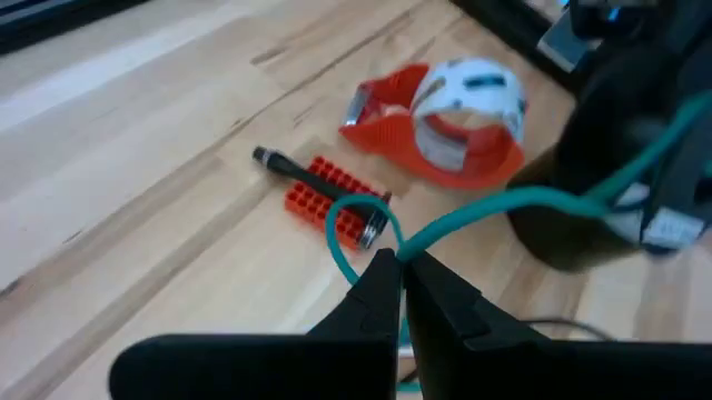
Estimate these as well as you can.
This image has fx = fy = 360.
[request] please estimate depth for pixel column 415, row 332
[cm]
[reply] It's 8.2cm away.
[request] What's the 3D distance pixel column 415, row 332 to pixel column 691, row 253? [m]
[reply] They're about 0.425m apart.
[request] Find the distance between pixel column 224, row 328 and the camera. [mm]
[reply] The depth is 211mm.
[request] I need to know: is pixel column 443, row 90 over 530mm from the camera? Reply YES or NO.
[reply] NO
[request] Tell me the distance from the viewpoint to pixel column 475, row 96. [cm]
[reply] About 23.1cm from the camera.
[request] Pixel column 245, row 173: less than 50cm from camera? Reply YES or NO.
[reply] YES
